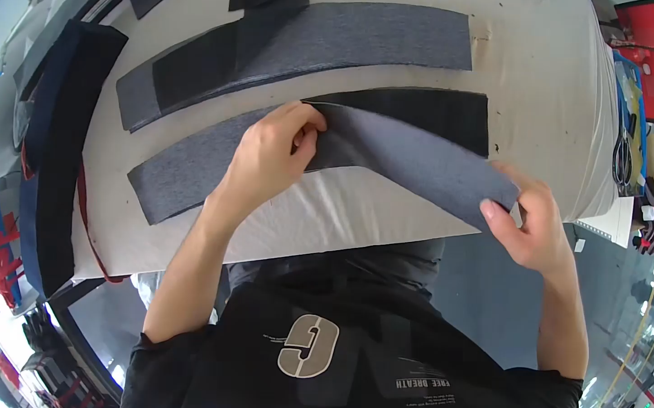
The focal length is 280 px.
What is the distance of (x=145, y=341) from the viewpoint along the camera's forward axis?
0.245 meters

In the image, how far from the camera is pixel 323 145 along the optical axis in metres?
0.325

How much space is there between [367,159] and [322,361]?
0.224 metres

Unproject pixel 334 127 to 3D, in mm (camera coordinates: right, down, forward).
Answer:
(7, -88, 310)

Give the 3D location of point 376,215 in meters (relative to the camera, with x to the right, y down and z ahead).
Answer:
(0.067, 0.014, 0.370)

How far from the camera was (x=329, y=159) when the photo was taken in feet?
1.079

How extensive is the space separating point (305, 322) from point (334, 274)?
10.9 cm

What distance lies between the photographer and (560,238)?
6.97 inches

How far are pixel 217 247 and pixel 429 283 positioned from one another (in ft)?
1.190

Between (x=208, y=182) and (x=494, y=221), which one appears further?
(x=208, y=182)

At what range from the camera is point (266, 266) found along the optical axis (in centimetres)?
43.9

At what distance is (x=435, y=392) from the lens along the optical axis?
0.652 ft

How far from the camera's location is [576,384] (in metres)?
0.179

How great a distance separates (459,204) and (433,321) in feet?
0.559

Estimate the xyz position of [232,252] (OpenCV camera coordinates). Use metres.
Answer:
(-0.137, 0.068, 0.383)

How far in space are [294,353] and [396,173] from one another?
0.217 meters

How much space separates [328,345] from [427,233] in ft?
0.679

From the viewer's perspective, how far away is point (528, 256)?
183 mm

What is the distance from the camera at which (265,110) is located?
318 millimetres
